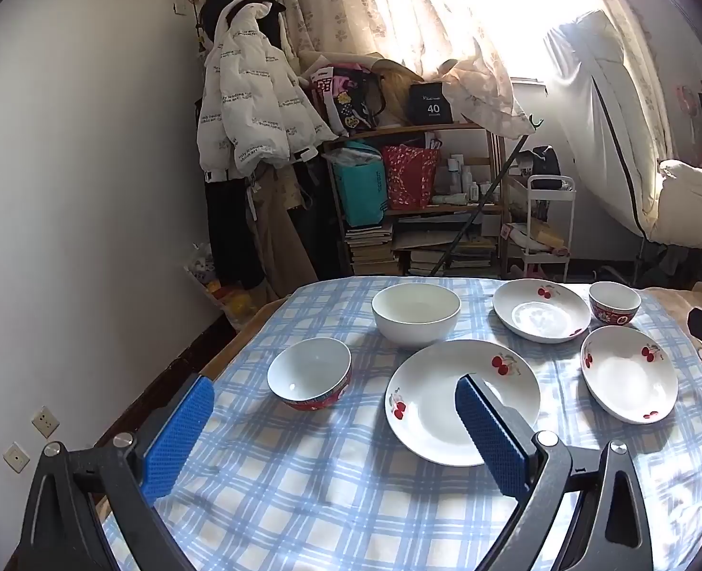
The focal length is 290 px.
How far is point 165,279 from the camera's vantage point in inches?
40.46

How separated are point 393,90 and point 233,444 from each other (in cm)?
117.1

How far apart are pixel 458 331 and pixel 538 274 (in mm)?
1033

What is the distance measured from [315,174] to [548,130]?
110.8 centimetres

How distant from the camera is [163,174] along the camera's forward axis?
0.980m

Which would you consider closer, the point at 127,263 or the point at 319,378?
the point at 319,378

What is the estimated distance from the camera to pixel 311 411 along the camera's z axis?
351 mm

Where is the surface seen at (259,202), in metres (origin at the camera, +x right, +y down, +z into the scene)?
(-0.344, -0.317, 1.057)

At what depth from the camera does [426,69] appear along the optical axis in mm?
871

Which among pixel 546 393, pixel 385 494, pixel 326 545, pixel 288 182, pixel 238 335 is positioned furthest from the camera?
pixel 288 182

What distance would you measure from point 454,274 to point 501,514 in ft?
3.592

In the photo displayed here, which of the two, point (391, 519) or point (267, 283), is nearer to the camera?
point (391, 519)

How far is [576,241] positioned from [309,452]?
1.579 m

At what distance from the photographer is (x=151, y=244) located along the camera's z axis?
96.4 centimetres

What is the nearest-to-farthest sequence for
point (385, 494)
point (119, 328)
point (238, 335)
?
point (385, 494), point (238, 335), point (119, 328)

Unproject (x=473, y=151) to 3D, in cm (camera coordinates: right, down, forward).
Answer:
(55.1, -59.6, 114.3)

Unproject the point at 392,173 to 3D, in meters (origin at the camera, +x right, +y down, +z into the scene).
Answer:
(0.161, -0.426, 1.061)

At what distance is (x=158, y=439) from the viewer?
60 millimetres

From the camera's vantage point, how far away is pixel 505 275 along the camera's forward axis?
112.9 centimetres

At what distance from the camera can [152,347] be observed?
3.185 feet

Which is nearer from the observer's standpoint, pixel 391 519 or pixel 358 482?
pixel 391 519

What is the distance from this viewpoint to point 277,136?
792 millimetres

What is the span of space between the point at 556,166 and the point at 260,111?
37.63 inches
